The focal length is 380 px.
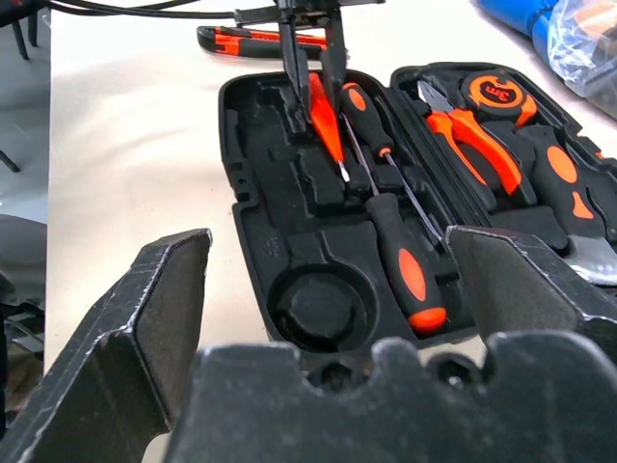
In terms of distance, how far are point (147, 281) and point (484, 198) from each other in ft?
0.743

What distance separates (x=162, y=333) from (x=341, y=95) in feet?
0.863

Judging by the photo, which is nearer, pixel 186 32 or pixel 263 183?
pixel 263 183

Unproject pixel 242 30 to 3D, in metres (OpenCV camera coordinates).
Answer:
(-0.058, -0.186, 0.353)

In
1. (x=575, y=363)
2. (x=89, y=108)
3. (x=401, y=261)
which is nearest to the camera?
(x=575, y=363)

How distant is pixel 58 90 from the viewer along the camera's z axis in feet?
0.999

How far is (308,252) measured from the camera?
212 mm

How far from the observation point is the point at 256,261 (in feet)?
0.670

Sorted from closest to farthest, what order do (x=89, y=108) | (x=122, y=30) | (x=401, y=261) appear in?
1. (x=401, y=261)
2. (x=89, y=108)
3. (x=122, y=30)

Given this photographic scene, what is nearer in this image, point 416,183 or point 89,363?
point 89,363

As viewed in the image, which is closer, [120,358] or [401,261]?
[120,358]

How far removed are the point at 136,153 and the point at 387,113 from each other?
18.6 cm

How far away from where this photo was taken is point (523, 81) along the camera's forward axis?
0.321 meters

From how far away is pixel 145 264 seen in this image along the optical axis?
7.1cm

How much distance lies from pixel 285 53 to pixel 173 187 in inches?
4.72

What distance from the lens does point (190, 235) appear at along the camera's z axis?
0.288 ft

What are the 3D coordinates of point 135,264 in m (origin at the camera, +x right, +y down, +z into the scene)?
(-0.032, 0.006, 0.071)

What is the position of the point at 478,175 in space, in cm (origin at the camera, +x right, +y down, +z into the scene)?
(11.5, -3.6, 25.2)

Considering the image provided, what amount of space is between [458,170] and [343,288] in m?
0.117

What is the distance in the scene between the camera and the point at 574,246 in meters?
0.225

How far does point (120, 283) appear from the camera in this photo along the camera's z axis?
0.221 feet

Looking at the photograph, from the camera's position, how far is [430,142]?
0.869ft
